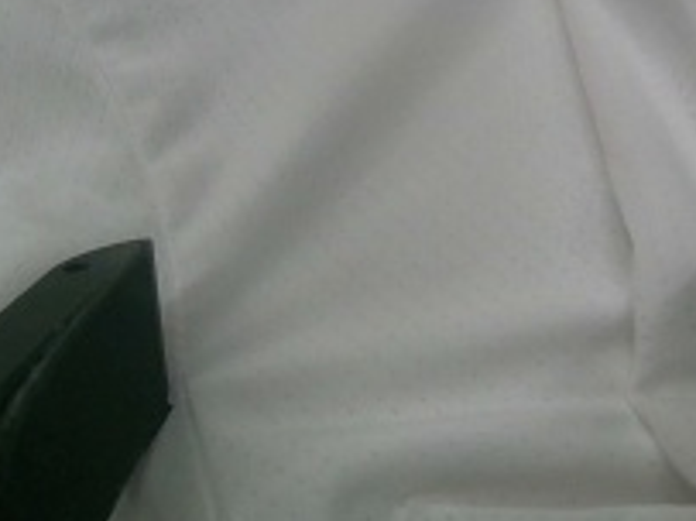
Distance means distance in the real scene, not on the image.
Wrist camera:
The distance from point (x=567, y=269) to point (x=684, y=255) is 16 mm.
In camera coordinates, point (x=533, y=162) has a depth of 116 mm.
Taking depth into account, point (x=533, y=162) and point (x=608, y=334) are 31 mm apart.
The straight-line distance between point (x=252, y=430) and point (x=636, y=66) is 87 mm.
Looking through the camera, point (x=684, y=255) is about 99 mm away.
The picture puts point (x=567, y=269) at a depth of 103 mm.
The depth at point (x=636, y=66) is 123 mm.
